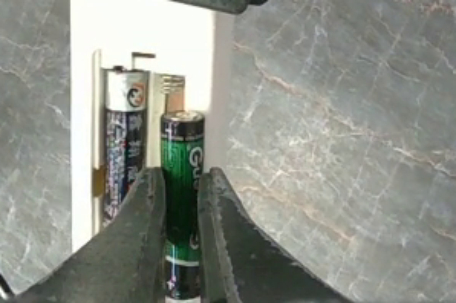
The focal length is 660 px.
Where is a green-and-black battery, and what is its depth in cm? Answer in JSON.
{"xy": [184, 181], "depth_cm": 14.4}
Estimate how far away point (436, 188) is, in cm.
29.4
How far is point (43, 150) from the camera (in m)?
0.398
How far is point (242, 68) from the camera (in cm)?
34.6
